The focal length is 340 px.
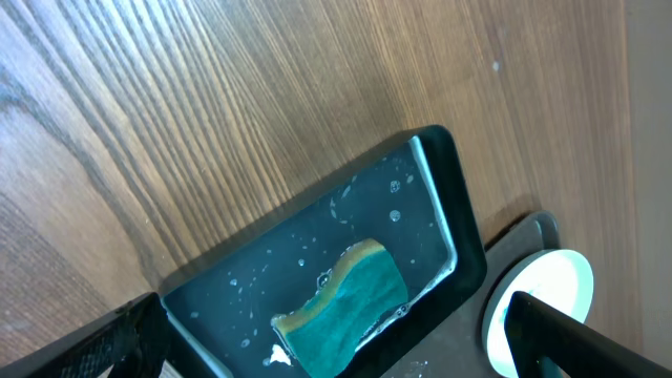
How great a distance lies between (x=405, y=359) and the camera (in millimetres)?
373

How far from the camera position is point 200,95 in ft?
0.758

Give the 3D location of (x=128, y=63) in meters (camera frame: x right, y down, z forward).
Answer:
(-0.129, -0.078, 0.209)

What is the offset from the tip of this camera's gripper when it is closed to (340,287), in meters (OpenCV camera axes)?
(0.004, 0.048, 0.189)

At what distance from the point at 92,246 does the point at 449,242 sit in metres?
0.312

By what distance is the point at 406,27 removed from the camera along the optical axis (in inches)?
11.60

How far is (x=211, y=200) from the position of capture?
248 mm

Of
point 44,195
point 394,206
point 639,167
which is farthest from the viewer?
point 639,167

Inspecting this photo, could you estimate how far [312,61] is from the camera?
10.32 inches

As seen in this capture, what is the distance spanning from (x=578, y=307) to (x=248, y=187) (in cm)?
51.2

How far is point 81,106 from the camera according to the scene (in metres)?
0.203

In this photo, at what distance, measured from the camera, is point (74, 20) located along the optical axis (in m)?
0.193

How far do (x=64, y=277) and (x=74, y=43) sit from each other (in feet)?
0.474

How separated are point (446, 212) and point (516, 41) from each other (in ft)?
0.649

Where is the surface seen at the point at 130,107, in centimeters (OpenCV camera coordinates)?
(-13.1, -5.2, 21.4)

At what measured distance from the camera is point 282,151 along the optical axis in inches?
10.46

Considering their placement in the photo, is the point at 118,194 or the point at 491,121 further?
the point at 491,121

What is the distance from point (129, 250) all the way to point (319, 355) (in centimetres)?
16.9

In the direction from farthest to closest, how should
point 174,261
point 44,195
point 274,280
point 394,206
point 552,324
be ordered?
point 394,206, point 274,280, point 174,261, point 44,195, point 552,324

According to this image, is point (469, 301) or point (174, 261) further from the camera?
point (469, 301)

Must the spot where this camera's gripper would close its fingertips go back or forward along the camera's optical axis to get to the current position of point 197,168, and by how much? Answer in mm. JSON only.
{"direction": "forward", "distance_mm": 145}

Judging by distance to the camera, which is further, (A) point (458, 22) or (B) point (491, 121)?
(B) point (491, 121)

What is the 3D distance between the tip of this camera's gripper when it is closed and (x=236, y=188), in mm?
179

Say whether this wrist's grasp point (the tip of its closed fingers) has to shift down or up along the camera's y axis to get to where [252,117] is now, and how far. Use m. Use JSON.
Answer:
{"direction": "up", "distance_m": 0.087}

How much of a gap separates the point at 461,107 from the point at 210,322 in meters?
0.300

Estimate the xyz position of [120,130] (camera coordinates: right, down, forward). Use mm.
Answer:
(-137, -37, 214)

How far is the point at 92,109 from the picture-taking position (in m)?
0.206
